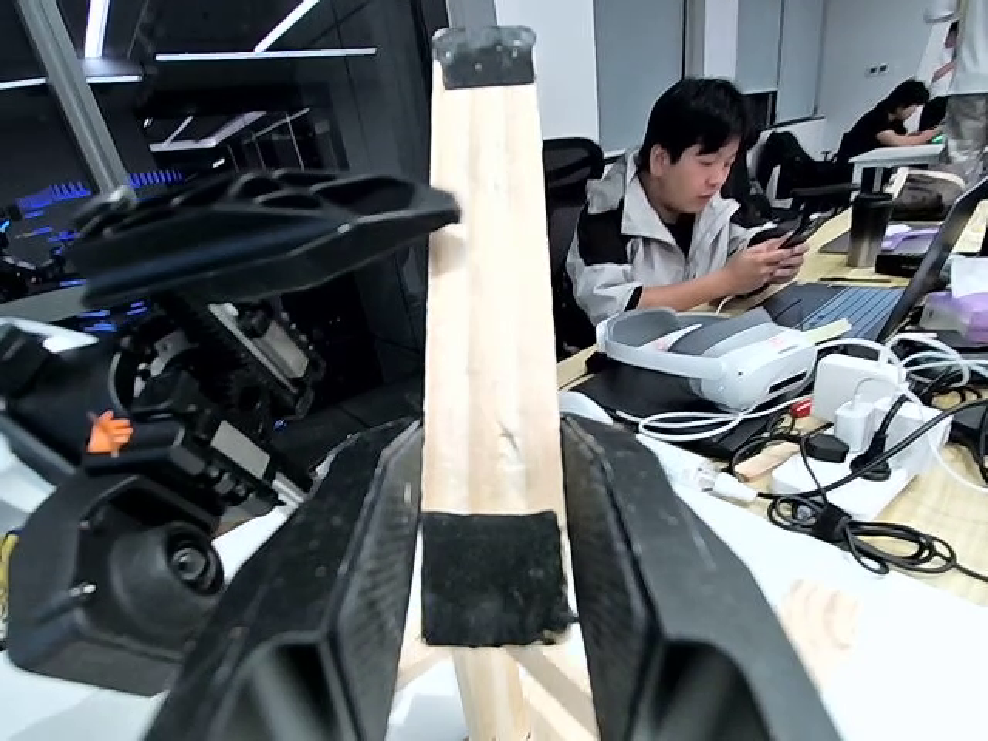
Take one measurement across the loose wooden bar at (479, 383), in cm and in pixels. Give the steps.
Real size ≈ 2.9 cm
Edge pixels: (425, 383), (556, 383)
Apparent size = 556 − 425 = 131 px
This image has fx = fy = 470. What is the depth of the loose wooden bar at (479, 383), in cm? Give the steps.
Distance = focal length × real size ÷ apparent size = 470 × 2.9 ÷ 131 = 10.4 cm
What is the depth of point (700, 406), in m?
0.63
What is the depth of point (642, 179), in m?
1.07
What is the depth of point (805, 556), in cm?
42.7
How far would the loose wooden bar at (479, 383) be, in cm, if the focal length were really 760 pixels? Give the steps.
Distance = focal length × real size ÷ apparent size = 760 × 2.9 ÷ 131 = 16.8 cm
